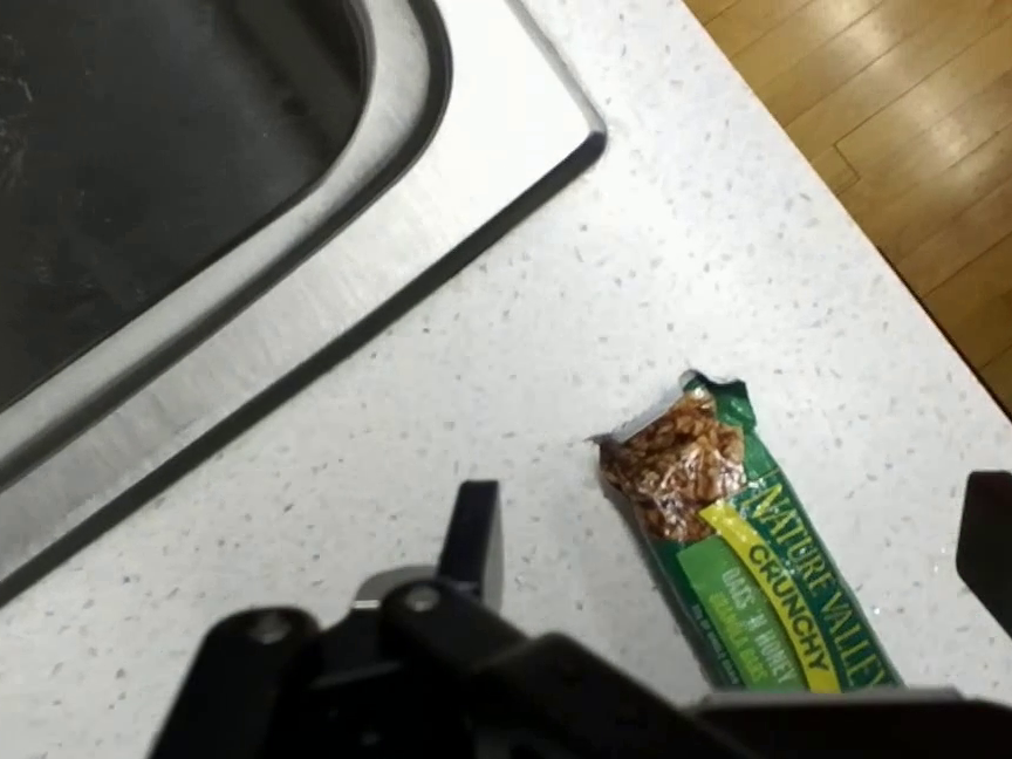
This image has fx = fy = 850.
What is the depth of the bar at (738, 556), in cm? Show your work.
Real span ≈ 4.3 cm
Opposite edges: (670, 593), (811, 518)
Apparent span = √((811 - 670)² + (593 - 518)²) = 160 px
Distance = focal length × real span / apparent span = 850 × 4.3 / 160 = 22.8 cm
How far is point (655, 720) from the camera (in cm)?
8.3
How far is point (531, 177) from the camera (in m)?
0.259
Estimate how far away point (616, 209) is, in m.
0.260
